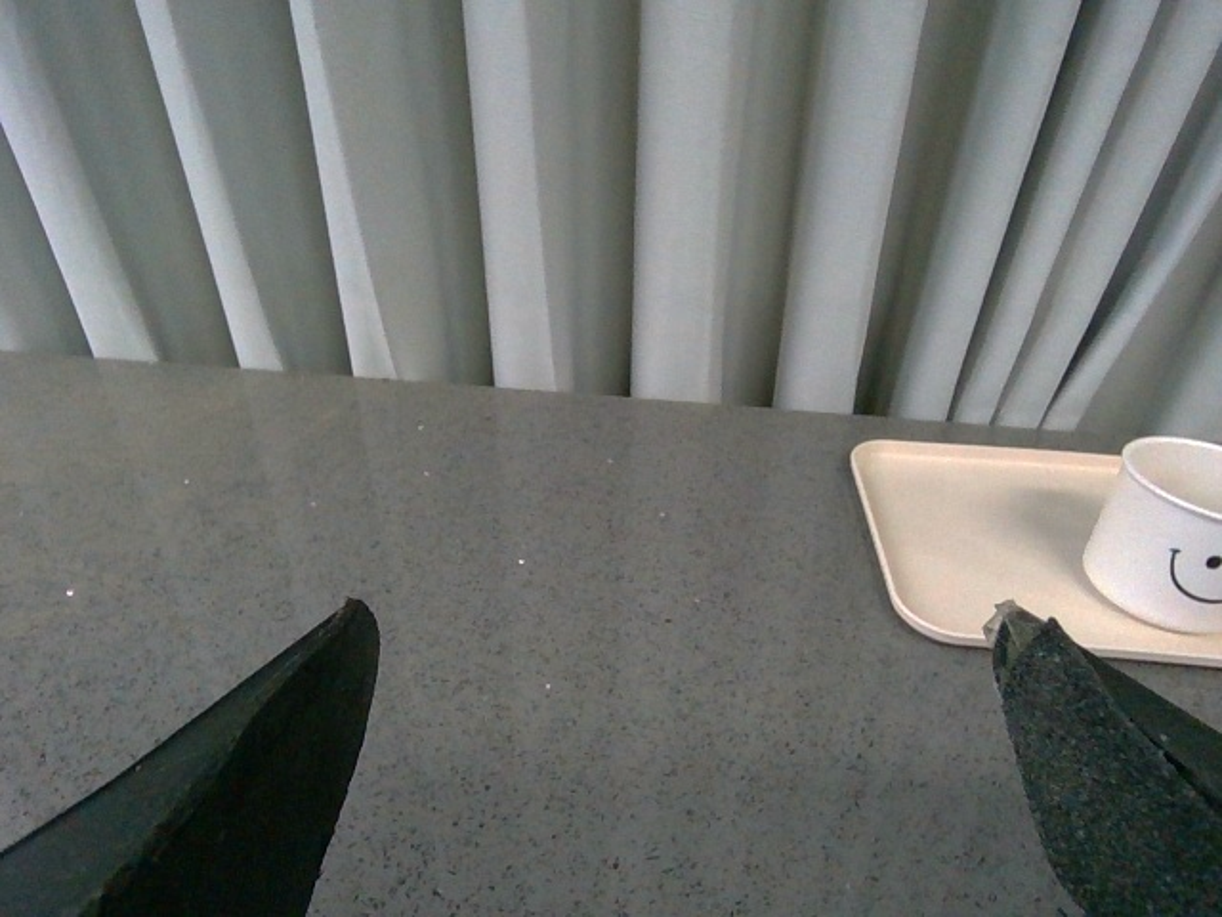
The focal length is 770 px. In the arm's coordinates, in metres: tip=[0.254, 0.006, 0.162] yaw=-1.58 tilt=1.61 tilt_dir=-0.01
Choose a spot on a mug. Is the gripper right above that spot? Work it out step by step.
Mug: at (1152, 558)
Where the gripper would land: below the image
Offset right in the image ≈ 0.292 m
Offset up in the image ≈ 0.261 m
Image right, in the arm's axes = (cos(yaw), sin(yaw)) = (cos(-1.58), sin(-1.58)) = (-0.009, -1.000)
Image up, in the arm's axes = (-sin(yaw), cos(yaw)) = (1.000, -0.009)
Move = offset right * image right + offset up * image up = 0.292 * (-0.009, -1.000) + 0.261 * (1.000, -0.009) = (0.258, -0.294) m
Target = tip + move = (0.254, 0.006) + (0.258, -0.294) = (0.512, -0.288) m
Length of the move = sqrt(0.258^2 + (-0.294)^2) = 0.391 m
Lined up (within 0.02 m)? 0.391 >= 0.02, so no
